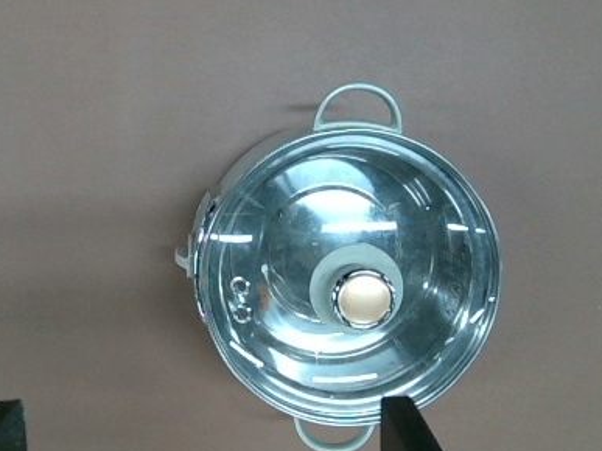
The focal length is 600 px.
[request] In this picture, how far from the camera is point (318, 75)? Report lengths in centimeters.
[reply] 59.2 cm
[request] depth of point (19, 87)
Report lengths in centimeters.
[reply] 56.1 cm
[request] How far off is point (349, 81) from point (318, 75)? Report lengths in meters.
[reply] 0.032 m
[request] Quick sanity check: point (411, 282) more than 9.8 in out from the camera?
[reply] yes
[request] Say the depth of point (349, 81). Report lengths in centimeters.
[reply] 59.7 cm
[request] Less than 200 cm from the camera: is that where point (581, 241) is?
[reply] yes
